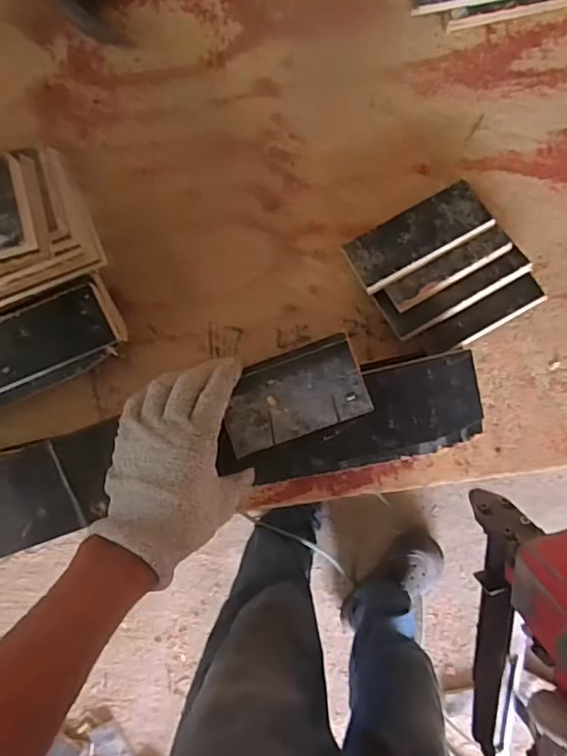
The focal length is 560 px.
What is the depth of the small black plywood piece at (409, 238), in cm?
57.1
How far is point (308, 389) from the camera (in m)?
0.45
